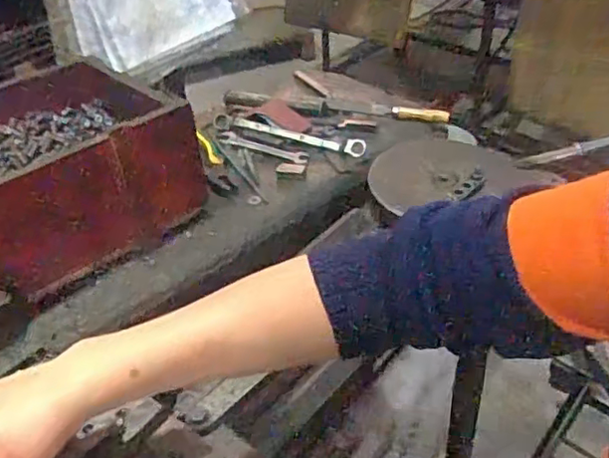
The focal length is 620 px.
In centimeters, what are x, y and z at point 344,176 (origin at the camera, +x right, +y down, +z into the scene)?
(5.6, -7.2, 86.0)

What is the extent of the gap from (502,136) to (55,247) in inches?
24.52

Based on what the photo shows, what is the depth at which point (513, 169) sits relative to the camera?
77.1cm

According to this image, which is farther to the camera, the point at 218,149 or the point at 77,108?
the point at 218,149

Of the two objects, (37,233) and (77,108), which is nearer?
(37,233)

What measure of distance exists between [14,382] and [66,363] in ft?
0.104

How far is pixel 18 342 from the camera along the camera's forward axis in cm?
66.8

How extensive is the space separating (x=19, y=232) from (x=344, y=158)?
0.435 metres

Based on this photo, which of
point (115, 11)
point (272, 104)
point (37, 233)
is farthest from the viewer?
point (272, 104)

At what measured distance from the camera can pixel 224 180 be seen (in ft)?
2.801

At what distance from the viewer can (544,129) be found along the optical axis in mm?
911

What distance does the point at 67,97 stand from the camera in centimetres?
83.2

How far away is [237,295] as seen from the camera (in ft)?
1.314

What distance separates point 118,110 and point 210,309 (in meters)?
0.539

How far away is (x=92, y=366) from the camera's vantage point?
37.9 cm

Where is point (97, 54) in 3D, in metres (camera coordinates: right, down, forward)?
(-0.307, -0.258, 0.918)

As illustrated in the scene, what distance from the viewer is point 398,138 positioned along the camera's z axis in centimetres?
89.9

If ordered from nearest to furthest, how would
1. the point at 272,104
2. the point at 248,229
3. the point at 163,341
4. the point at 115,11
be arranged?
the point at 163,341 < the point at 248,229 < the point at 115,11 < the point at 272,104

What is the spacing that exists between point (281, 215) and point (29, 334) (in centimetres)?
33.3

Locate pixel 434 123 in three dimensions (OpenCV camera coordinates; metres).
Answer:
(0.194, -0.157, 0.926)

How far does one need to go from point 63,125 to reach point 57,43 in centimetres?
17.6

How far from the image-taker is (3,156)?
2.431 feet

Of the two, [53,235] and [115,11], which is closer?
[53,235]
